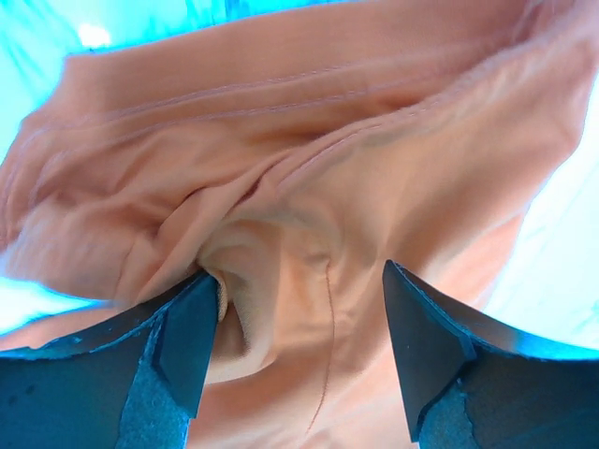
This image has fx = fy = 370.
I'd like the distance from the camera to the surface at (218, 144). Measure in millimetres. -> 124 millimetres
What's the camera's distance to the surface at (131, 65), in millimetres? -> 111 millimetres
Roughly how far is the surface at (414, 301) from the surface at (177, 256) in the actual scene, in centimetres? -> 8.0 centimetres
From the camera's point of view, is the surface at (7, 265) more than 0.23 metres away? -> No
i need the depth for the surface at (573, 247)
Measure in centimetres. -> 20.9 centimetres
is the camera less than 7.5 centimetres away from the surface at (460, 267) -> No
